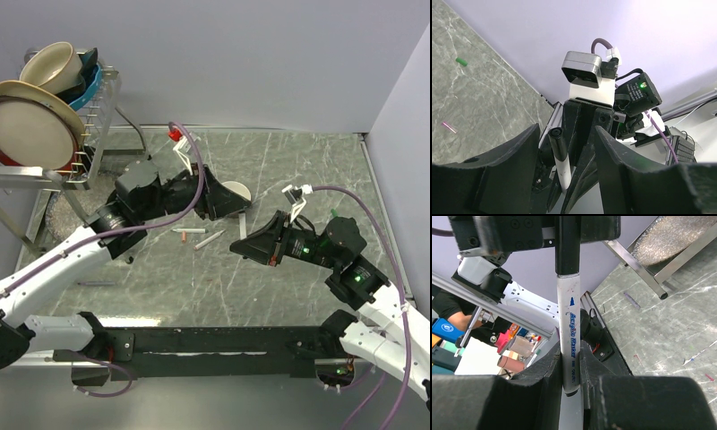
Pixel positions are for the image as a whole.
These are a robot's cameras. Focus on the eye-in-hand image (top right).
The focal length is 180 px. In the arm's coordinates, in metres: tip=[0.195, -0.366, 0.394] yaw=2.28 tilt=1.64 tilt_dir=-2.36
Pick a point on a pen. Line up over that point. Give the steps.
Pen: pixel (561, 167)
Where the gripper would land: (433, 211)
Offset right in the picture ~ 0.021 m
Offset up in the picture ~ -0.018 m, ignoring height (the point only appears above the landing spot because of the viewpoint)
Picture right, in the arm's axes = (cos(yaw), sin(yaw)) = (cos(2.28), sin(2.28)) = (-0.651, 0.759)
Picture up, in the arm's axes = (-sin(yaw), cos(yaw)) = (-0.759, -0.651)
Move = offset right * picture right + offset up * picture up = 0.021 * (-0.651, 0.759) + (-0.018) * (-0.759, -0.651) = (0.000, 0.028) m
Goal = tip + move = (0.195, -0.366) + (0.000, 0.028) = (0.195, -0.338) m
Length of the move = sqrt(0.000**2 + 0.028**2) = 0.028 m
Already lined up (within 0.02 m)? 0.028 >= 0.02, so no
